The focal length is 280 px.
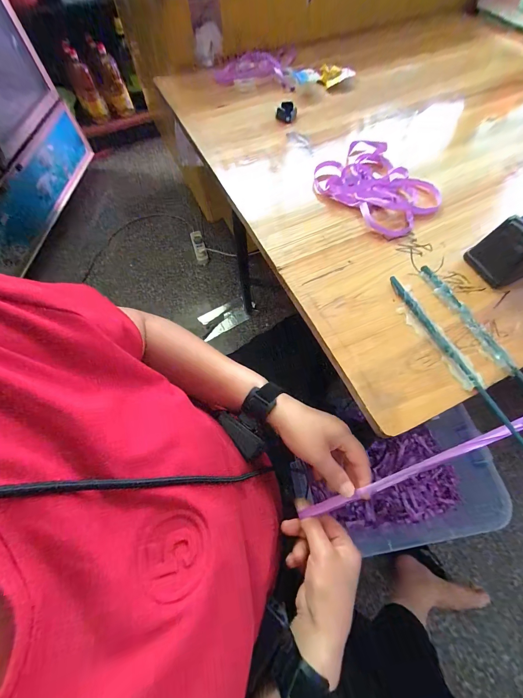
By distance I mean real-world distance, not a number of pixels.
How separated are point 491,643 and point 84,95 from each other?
3.224 meters

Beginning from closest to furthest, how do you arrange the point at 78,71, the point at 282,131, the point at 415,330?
the point at 415,330, the point at 282,131, the point at 78,71

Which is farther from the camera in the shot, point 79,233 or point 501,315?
point 79,233

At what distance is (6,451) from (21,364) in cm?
5.0

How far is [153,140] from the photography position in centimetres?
168.9

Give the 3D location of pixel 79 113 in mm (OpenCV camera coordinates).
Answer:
(-1260, -1631, 1934)

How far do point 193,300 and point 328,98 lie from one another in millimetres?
892

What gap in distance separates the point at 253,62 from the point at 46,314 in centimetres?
71.4

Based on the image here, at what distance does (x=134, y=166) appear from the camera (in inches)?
66.28

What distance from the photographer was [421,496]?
2.314 feet

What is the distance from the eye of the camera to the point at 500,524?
0.639 metres

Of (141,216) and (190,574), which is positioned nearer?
(190,574)

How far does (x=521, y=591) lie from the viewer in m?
0.795

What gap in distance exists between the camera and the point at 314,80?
56.6 centimetres

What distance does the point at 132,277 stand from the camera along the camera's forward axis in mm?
1416

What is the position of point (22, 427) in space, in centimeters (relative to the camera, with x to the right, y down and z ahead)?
(-12.8, 4.2, 15.0)

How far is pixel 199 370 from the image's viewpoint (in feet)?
1.133

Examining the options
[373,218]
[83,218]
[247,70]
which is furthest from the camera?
[83,218]

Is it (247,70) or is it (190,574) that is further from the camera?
(247,70)

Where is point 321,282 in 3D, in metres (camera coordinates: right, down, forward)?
(0.076, -0.084, 0.352)

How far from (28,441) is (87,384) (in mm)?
48

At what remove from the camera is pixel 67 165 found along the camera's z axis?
5.439 ft

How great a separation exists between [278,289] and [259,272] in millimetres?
134
